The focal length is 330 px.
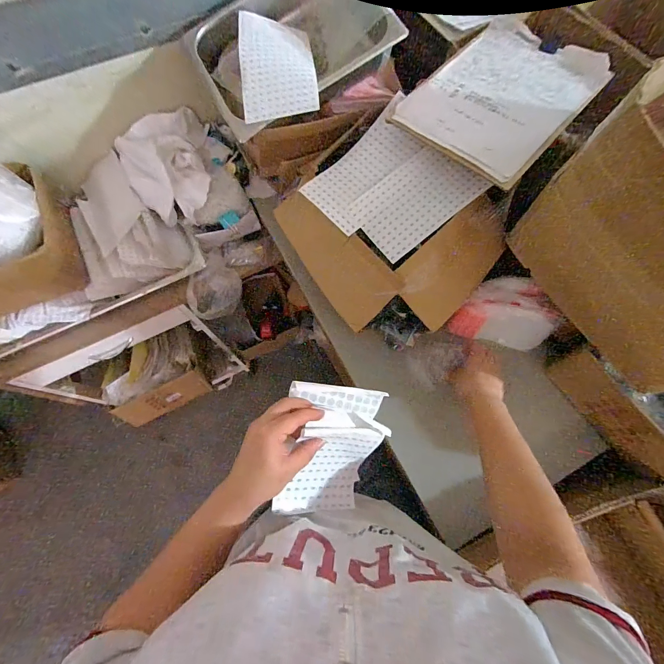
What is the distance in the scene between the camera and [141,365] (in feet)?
2.947

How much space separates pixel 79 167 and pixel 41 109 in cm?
11.0

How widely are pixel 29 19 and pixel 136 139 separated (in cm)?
20.4

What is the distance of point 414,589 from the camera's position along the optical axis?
0.266 metres

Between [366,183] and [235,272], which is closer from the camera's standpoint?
[366,183]

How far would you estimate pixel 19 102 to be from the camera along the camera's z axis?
0.595 meters

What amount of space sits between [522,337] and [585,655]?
474 millimetres

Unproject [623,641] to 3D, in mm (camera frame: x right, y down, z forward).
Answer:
(228, 242, 255)

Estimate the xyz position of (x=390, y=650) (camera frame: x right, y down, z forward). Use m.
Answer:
(0.041, 0.223, 0.228)

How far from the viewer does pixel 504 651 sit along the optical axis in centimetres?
22.0

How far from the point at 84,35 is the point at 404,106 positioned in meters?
0.580

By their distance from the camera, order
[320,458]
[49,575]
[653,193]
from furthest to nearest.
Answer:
[49,575] > [653,193] > [320,458]

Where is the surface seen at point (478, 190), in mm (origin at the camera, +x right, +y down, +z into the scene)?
(231, -223, 514)

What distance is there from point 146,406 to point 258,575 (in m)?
0.758

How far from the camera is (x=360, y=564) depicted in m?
0.299

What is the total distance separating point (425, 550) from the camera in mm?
363

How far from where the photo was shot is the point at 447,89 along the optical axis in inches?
21.03

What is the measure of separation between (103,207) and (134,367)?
406 millimetres

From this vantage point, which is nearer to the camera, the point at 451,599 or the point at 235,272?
the point at 451,599

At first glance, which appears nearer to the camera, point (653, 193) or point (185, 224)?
point (653, 193)

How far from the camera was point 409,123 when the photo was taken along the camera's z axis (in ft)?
1.674

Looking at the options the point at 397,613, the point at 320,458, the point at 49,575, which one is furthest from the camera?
the point at 49,575

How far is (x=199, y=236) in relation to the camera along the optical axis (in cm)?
72.4
